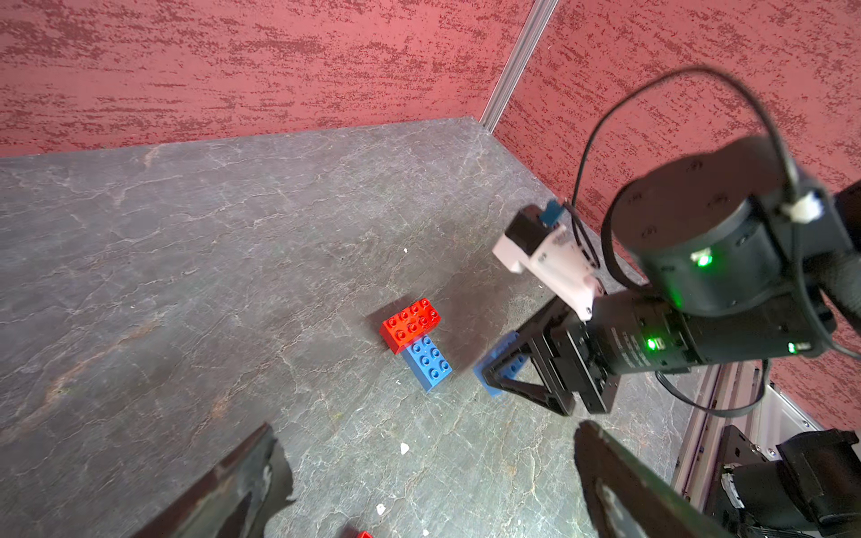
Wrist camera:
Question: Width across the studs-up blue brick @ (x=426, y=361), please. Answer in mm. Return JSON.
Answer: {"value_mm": 35}

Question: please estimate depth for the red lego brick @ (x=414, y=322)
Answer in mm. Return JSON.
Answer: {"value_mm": 333}

